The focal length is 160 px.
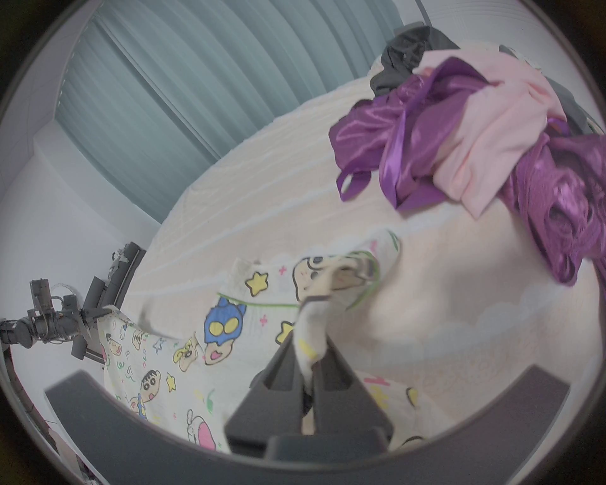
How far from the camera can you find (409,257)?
91 millimetres

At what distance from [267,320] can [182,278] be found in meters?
0.222

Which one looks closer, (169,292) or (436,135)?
(436,135)

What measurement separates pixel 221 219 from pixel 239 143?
124.3 cm

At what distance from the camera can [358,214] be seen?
130 millimetres

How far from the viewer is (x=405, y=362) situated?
6.3 cm

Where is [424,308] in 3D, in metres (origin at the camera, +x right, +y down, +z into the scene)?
(0.066, 0.036, 0.072)

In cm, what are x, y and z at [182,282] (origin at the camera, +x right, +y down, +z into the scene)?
(-20.1, 6.6, 23.1)

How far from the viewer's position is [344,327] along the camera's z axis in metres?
0.089

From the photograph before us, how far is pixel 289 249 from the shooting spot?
14.8 centimetres

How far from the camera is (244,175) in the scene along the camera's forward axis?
1.198ft

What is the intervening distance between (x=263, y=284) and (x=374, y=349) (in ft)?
0.300

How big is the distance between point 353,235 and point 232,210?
22.7cm

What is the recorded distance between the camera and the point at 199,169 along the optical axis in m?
1.332

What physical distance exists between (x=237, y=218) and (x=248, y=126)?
122.9cm

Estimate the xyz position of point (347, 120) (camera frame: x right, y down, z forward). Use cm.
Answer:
(5.2, -14.2, 15.9)

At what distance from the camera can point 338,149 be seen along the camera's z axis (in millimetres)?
162

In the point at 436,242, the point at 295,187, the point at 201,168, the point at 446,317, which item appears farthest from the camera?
the point at 201,168

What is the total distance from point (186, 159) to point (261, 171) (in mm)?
1506

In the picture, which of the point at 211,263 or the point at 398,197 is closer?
the point at 398,197

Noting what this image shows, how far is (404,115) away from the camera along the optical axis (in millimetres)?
76

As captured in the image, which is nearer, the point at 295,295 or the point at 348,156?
the point at 295,295

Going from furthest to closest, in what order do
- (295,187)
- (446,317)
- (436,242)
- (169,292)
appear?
(169,292), (295,187), (436,242), (446,317)
